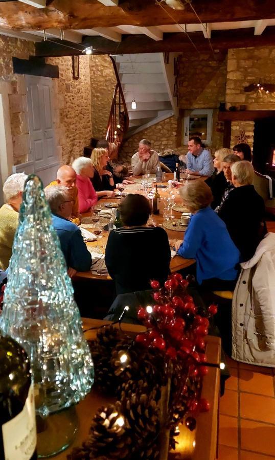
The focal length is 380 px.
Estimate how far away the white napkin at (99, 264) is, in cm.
262.3
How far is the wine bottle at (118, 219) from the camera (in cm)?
311.6
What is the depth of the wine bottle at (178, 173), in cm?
542.4
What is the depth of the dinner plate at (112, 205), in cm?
419.9
